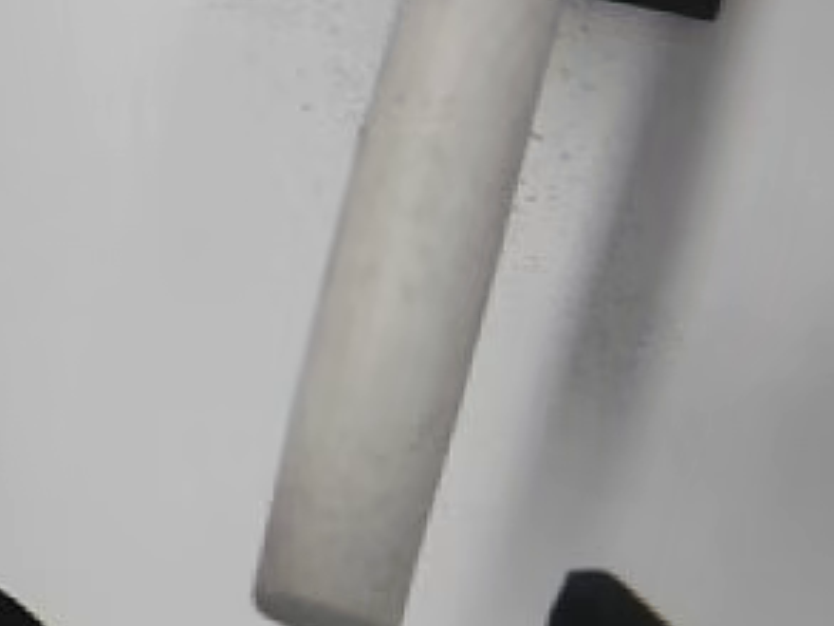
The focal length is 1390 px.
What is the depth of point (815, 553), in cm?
30.4
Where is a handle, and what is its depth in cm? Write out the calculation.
Pixel: (448, 126)
Edge pixels: (350, 177), (504, 217)
Apparent size = √((504 − 350)² + (217 − 177)²) = 159 px
Physical size ≈ 1.8 cm
Depth = focal length × physical size / apparent size = 1390 × 1.8 / 159 = 15.7 cm
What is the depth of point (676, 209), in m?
0.288
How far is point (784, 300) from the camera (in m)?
0.290
